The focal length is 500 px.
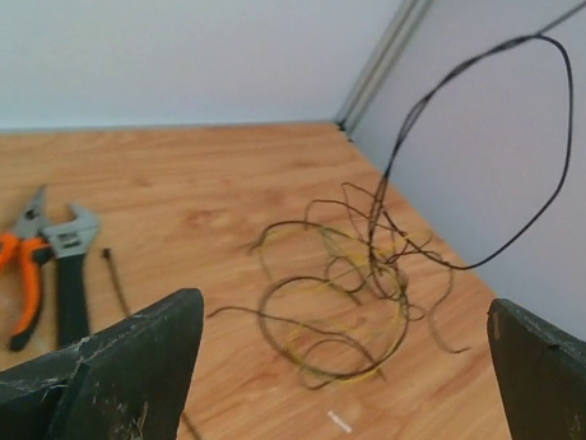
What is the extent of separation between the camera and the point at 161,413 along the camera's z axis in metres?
0.12

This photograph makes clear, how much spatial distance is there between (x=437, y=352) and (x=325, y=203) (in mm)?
247

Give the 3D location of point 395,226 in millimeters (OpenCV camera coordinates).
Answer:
(150, 9, 719)

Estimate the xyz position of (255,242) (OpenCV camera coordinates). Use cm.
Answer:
(-4.1, 2.6, 56.4)

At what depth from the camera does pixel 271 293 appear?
51.8 cm

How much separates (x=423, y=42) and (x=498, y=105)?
0.547 feet

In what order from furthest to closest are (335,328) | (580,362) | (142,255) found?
(335,328) > (142,255) > (580,362)

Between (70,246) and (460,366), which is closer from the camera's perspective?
(70,246)

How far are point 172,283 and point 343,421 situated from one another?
20.1 cm

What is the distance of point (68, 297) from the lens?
1.347 ft

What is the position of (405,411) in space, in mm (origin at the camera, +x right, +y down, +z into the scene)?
(111, 189, 475)

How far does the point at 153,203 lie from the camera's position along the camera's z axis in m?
0.54

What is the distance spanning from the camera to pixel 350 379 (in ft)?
1.57

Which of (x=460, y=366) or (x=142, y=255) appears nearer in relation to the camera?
(x=142, y=255)

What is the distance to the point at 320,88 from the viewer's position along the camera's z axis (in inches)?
32.56

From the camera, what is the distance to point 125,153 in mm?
577

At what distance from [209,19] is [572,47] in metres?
0.48

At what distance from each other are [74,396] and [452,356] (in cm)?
54.6

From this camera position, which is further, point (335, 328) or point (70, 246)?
point (335, 328)

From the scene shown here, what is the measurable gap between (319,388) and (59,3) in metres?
0.43

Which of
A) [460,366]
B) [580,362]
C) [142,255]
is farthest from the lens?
[460,366]

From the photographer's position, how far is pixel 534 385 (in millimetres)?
104

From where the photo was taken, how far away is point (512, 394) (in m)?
0.12
